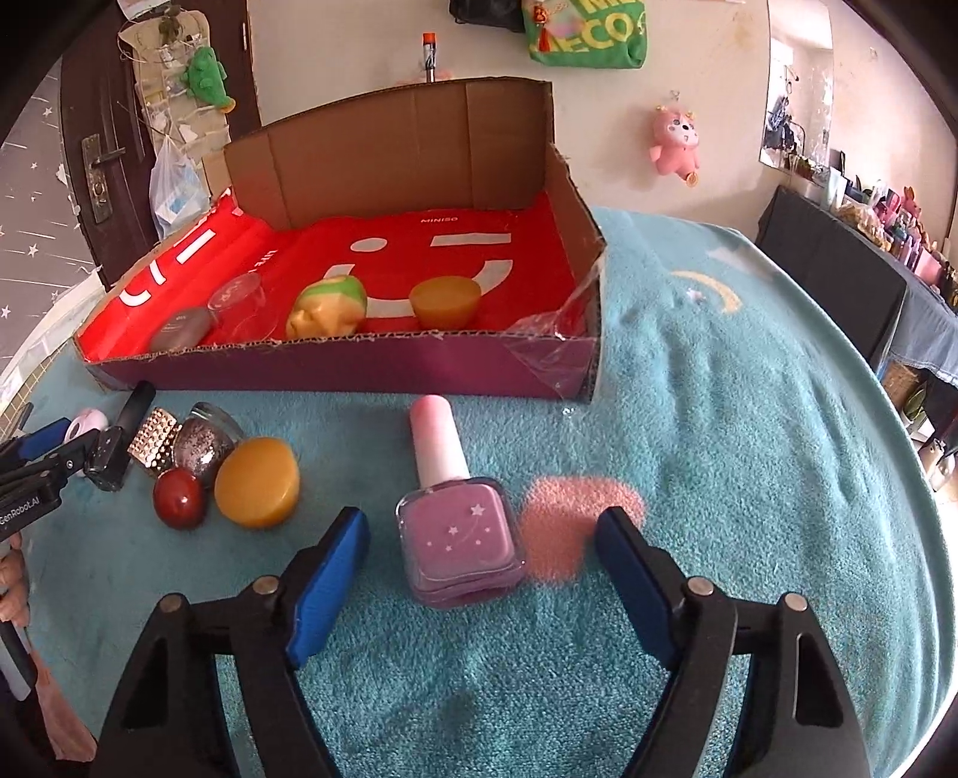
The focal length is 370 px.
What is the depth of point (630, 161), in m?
0.87
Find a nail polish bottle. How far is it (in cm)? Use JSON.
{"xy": [464, 555], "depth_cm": 9.6}
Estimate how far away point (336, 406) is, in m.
0.16
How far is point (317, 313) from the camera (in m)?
0.15
